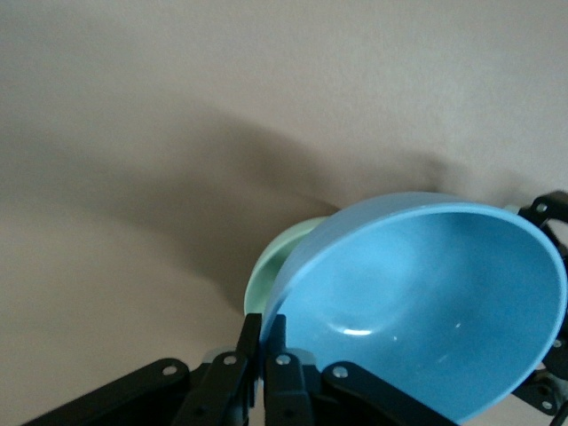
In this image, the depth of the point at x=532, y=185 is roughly 30 centimeters.
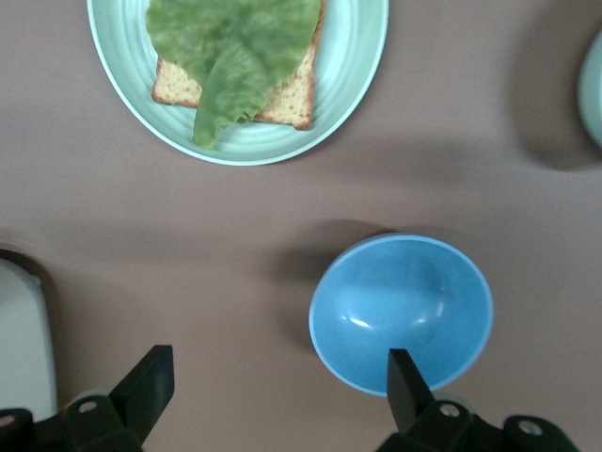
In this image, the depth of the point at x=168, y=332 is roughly 34 centimeters.
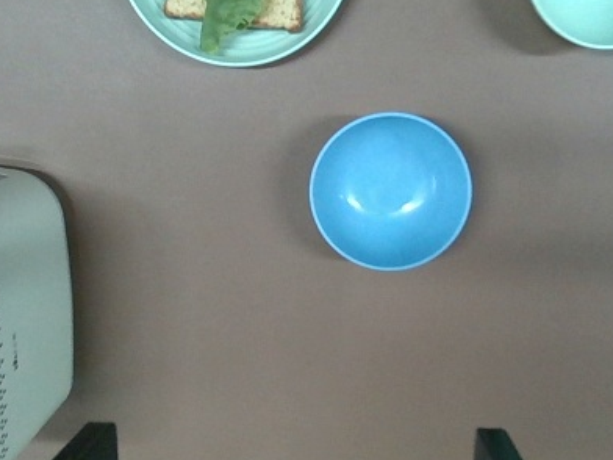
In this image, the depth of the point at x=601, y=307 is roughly 57 centimeters.
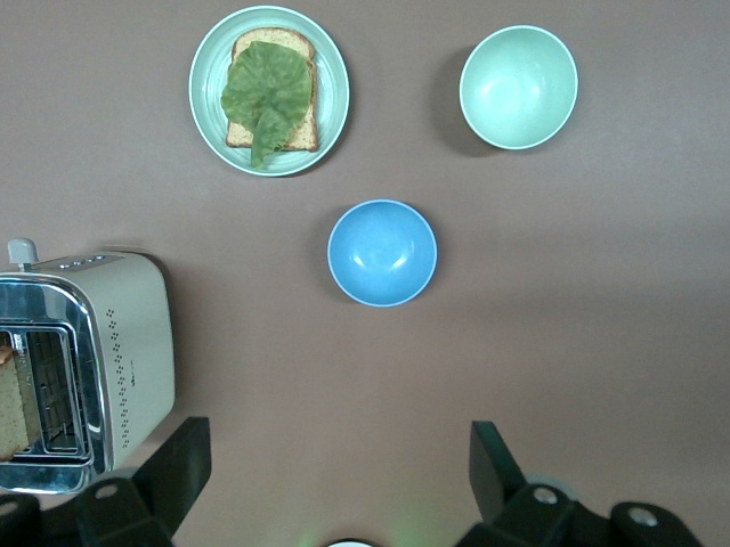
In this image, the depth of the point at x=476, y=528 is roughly 9 centimeters.
